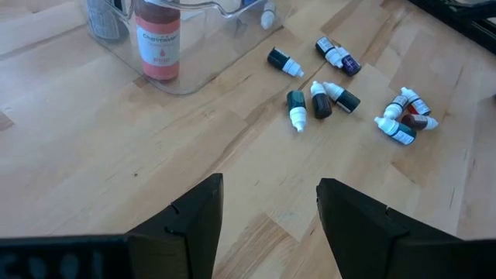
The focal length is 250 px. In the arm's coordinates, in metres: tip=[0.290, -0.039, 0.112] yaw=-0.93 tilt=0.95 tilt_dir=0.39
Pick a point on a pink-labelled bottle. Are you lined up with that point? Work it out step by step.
Pink-labelled bottle: at (157, 18)
Going straight down, the gripper lands at: (217, 236)
Offset right in the picture ≈ -0.075 m
Offset up in the picture ≈ 0.146 m
Picture right, in the arm's axes = (cos(yaw), sin(yaw)) = (cos(-0.93), sin(-0.93)) = (0.598, -0.802)
Picture up, in the arm's axes = (-sin(yaw), cos(yaw)) = (0.802, 0.598)
Move = offset right · picture right + offset up · picture up = -0.075 · (0.598, -0.802) + 0.146 · (0.802, 0.598) = (0.072, 0.147) m
Target = tip + move = (0.290, -0.039) + (0.072, 0.147) = (0.362, 0.108) m
Distance to move = √(0.072² + 0.147²) = 0.164 m
Lined up (within 0.02 m)? 0.164 ≥ 0.02, so no
